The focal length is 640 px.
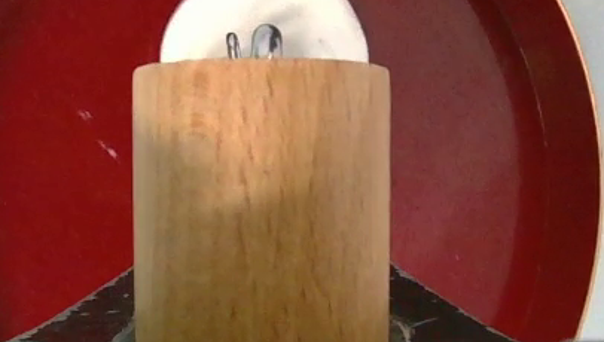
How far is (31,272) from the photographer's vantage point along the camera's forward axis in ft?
0.700

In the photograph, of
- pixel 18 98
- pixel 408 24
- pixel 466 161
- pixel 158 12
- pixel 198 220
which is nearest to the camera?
pixel 198 220

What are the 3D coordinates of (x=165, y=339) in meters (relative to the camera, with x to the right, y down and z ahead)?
(-0.017, 0.021, 0.079)

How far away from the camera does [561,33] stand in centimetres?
30.0

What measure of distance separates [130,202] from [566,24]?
210 millimetres

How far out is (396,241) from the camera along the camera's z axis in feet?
0.947

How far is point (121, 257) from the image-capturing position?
22.8 centimetres

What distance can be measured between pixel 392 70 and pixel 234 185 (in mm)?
214

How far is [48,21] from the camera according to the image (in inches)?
8.26

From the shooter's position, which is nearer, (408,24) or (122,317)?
(122,317)

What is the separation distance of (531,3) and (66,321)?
27.2 centimetres

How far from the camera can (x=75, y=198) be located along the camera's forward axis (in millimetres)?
218

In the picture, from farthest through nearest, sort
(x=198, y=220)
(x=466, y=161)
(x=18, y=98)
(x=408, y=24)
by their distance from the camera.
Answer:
1. (x=466, y=161)
2. (x=408, y=24)
3. (x=18, y=98)
4. (x=198, y=220)

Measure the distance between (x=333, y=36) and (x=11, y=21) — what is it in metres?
0.121

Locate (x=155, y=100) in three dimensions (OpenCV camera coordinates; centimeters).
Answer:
(-1.8, -0.9, 7.9)

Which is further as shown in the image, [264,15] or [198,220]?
[264,15]

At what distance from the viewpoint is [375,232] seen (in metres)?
0.085

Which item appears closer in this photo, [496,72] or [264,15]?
[264,15]

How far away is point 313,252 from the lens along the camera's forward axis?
0.258 ft

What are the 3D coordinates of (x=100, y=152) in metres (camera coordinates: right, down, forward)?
(-0.071, -0.007, 0.221)

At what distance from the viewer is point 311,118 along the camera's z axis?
3.08 inches

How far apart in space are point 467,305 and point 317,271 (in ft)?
0.826
